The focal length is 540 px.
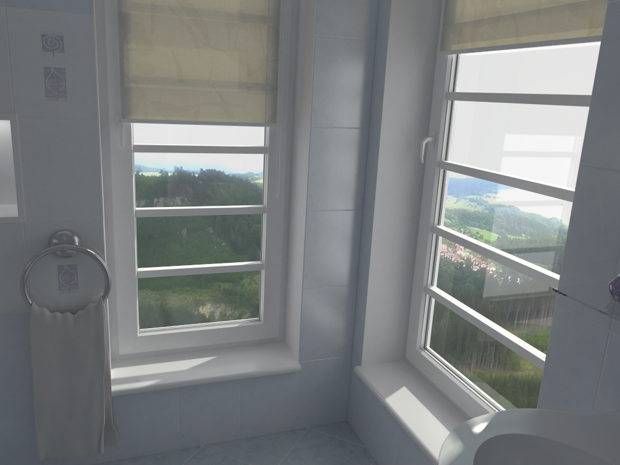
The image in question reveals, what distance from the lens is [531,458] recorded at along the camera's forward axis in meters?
1.04

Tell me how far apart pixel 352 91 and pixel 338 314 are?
937mm

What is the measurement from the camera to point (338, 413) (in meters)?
2.46

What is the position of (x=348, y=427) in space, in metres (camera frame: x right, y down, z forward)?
(0.17, 0.88, 2.44)

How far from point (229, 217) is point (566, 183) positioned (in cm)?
131

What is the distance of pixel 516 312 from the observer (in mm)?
1702

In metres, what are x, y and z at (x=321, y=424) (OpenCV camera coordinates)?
(0.05, 0.88, 2.45)

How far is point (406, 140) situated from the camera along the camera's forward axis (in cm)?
212

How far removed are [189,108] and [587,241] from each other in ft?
4.85

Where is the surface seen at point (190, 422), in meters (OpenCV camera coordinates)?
(-0.49, 0.79, 2.21)

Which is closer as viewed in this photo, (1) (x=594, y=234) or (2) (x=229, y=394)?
(1) (x=594, y=234)

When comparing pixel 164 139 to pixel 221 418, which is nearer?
pixel 164 139

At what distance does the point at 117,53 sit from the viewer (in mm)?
1948

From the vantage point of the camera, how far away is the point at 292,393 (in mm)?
2347

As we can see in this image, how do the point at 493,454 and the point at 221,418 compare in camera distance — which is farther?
the point at 221,418

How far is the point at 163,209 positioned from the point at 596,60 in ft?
5.17

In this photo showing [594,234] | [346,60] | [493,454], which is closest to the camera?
[493,454]

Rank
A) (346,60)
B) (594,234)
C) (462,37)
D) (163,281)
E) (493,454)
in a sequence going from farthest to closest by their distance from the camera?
(163,281) → (346,60) → (462,37) → (594,234) → (493,454)

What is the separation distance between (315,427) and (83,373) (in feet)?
3.42

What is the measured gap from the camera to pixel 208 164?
2.18 m

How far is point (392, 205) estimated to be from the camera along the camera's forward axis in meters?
2.17

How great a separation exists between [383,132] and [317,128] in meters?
0.26

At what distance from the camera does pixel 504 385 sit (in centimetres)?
177
